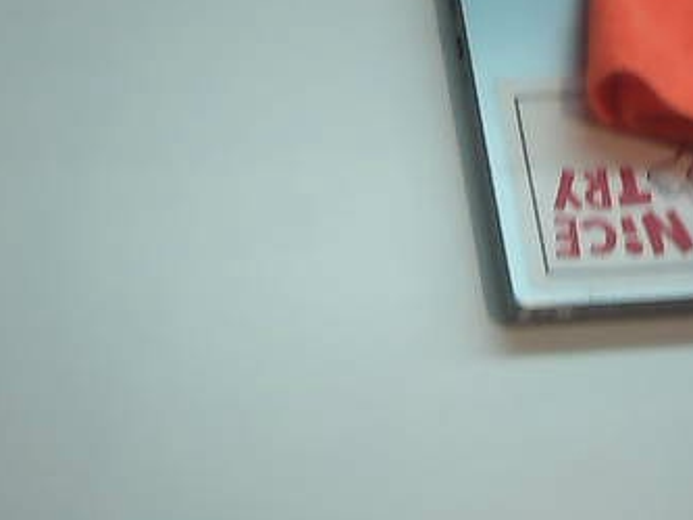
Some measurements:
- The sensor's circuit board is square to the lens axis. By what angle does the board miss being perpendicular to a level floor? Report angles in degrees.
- 62°
